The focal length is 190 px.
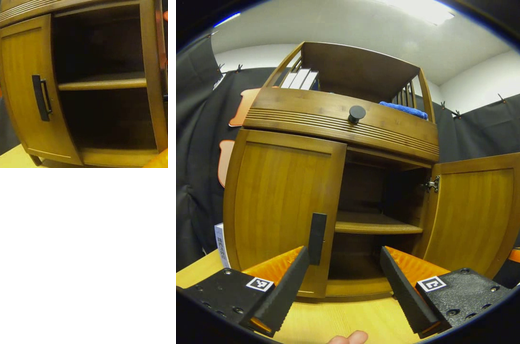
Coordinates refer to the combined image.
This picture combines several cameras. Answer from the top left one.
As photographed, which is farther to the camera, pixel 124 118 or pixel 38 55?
pixel 124 118

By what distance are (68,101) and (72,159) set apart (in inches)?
9.09

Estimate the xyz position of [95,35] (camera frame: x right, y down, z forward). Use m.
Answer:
(0.048, -0.261, 0.862)

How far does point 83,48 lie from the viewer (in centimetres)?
89.2

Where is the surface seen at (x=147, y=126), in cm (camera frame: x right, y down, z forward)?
(28.5, 23.4, 81.2)

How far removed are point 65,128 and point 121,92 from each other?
414mm

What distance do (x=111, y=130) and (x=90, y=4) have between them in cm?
62.9

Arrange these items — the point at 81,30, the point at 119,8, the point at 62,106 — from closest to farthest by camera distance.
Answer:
1. the point at 119,8
2. the point at 62,106
3. the point at 81,30

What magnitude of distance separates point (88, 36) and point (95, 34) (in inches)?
1.41

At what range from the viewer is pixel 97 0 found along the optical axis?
0.441m

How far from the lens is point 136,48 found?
2.573ft

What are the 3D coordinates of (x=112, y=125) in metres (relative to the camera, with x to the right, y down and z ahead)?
(0.135, 0.234, 0.914)

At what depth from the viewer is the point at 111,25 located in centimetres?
81.8

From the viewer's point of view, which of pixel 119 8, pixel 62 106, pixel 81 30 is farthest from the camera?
pixel 81 30

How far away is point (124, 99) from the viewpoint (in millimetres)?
886

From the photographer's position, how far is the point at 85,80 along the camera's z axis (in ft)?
1.955

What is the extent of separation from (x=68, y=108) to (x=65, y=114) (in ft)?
0.110

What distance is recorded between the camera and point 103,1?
0.439m

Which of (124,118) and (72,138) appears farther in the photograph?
(124,118)

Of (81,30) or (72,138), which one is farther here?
(81,30)

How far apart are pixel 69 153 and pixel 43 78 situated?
0.291 metres

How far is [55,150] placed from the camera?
25.20 inches

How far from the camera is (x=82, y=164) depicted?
60.7 centimetres
